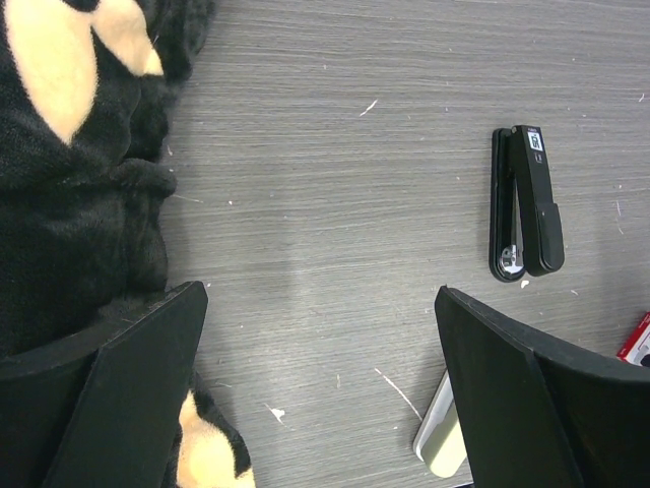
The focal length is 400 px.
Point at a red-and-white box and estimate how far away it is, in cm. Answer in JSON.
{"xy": [635, 353], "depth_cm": 43.5}
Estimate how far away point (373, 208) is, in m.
0.378
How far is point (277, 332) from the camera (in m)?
0.351
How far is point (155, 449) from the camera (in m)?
0.105
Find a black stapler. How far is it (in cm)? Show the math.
Position in the image: (526, 243)
Edge pixels: (527, 126), (527, 271)
Span in the image = 271 − 126 = 145 px
Physical span ≈ 14.0 cm
Distance = focal length × physical span / span in the image = 400 × 14.0 / 145 = 38.6 cm
